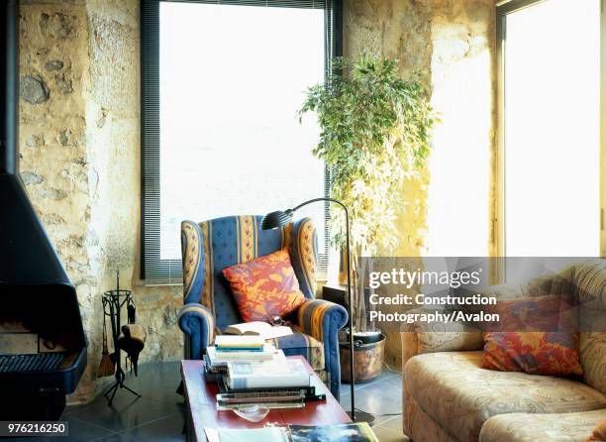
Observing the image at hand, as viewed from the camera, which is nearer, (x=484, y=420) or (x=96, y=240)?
(x=484, y=420)

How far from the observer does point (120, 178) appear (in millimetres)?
4699

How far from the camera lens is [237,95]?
4898 mm

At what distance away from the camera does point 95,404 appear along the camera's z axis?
3.90 meters

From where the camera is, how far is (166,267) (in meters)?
4.81

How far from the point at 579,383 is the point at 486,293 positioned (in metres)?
0.63

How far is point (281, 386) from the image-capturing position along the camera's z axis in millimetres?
2443

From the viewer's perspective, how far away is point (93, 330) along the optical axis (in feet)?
13.4

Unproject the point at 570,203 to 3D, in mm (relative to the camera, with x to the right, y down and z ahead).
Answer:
(1464, -95, 3824)

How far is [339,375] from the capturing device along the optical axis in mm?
3631

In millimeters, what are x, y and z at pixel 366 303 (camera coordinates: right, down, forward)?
(410, 531, 4492)

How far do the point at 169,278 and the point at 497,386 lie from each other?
2711mm

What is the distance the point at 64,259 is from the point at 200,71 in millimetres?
1649

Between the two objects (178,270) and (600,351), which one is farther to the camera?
(178,270)

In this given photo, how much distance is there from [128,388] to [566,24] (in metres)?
3.18

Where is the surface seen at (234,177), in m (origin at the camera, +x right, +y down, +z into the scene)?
(-0.48, -0.30, 4.88)

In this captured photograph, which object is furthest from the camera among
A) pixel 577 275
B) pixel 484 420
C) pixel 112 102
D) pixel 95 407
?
pixel 112 102

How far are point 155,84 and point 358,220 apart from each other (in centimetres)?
174

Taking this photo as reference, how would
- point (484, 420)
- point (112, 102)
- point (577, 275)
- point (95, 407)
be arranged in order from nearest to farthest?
1. point (484, 420)
2. point (577, 275)
3. point (95, 407)
4. point (112, 102)

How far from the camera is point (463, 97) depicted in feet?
14.5

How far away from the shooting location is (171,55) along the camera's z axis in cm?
479

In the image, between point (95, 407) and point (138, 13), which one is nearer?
point (95, 407)

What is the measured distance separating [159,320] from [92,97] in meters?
1.59
